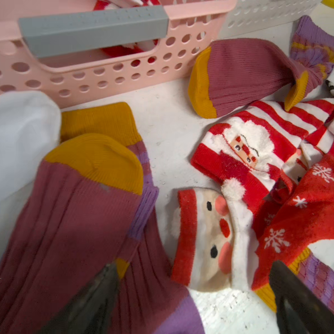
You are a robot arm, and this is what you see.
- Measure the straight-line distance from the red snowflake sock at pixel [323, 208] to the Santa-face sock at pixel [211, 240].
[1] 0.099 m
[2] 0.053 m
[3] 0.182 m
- [1] 0.099 m
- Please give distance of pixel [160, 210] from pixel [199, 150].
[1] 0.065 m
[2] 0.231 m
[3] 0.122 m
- [1] 0.065 m
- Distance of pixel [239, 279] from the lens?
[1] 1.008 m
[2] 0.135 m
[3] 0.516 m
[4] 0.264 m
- [2] 0.135 m
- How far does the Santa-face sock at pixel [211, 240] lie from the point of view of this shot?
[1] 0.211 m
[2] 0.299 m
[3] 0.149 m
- [3] 0.149 m
